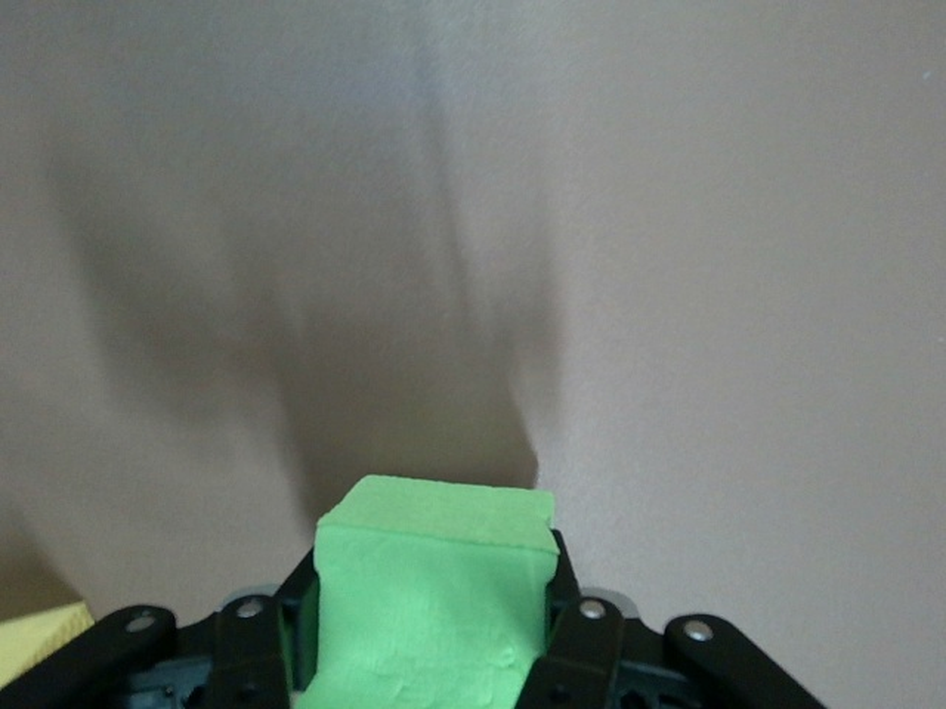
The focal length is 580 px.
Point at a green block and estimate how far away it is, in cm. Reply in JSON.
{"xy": [435, 569], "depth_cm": 12.8}
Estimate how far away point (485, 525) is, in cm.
14.0
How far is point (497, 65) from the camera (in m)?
0.166
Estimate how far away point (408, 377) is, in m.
0.183
